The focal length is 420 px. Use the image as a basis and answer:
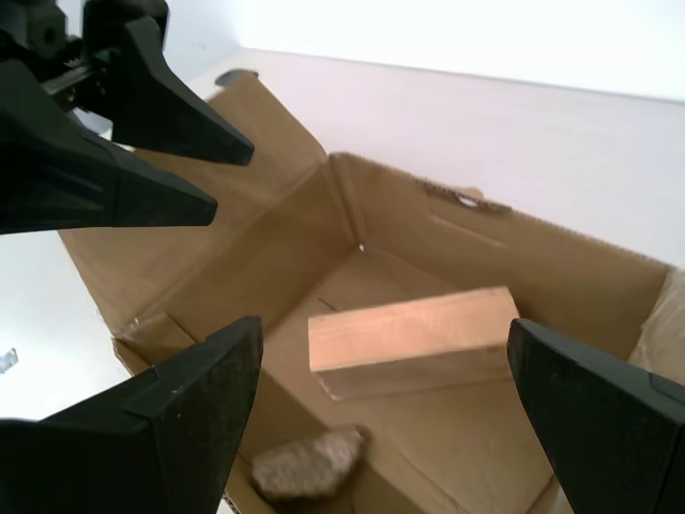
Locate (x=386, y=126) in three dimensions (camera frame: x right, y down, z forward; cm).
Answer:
(4.6, -16.2, 51.9)

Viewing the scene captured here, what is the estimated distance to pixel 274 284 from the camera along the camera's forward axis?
1.063 feet

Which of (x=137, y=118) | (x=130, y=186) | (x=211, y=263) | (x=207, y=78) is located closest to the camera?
(x=130, y=186)

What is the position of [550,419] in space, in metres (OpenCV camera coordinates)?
(0.042, 0.034, 0.087)

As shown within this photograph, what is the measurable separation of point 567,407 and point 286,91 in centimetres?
66.2

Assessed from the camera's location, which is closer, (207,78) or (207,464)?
(207,464)

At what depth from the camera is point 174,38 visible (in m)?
0.942

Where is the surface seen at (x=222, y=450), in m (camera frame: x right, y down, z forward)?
(-0.026, 0.039, 0.083)

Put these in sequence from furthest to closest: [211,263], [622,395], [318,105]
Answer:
[318,105], [211,263], [622,395]

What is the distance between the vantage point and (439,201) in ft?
0.887

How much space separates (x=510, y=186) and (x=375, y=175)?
168mm

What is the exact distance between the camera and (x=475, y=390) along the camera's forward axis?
0.270 m

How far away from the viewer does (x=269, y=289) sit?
322 mm

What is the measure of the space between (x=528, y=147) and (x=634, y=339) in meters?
0.257

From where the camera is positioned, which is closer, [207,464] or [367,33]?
[207,464]

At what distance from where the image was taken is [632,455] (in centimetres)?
6.6

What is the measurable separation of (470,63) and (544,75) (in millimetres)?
97

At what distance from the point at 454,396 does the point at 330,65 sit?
583 mm

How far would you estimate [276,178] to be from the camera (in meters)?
0.293

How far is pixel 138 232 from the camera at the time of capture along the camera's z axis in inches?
9.74

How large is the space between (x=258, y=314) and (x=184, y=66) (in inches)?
33.52

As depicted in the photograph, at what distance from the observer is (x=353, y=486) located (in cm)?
25.1

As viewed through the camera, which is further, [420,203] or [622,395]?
[420,203]
